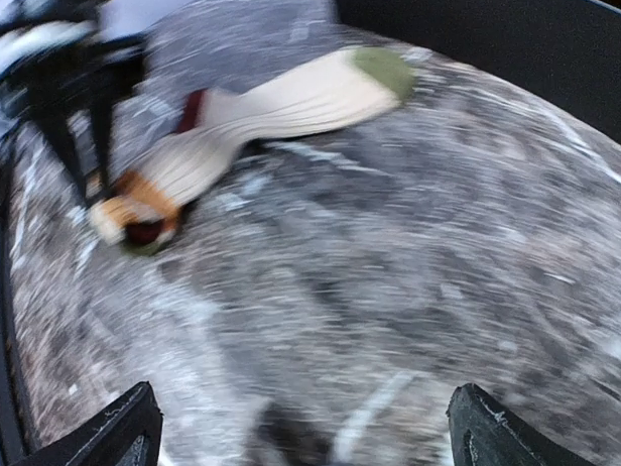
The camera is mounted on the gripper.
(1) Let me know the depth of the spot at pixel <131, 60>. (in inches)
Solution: 6.4 in
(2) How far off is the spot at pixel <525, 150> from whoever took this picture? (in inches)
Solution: 6.2 in
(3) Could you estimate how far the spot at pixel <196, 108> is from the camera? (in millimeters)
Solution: 235 mm
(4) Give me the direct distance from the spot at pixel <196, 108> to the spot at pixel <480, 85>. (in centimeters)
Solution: 20.0 cm
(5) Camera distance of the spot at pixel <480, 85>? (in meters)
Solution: 0.194 m
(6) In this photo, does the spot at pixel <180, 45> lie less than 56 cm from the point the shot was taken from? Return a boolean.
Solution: true
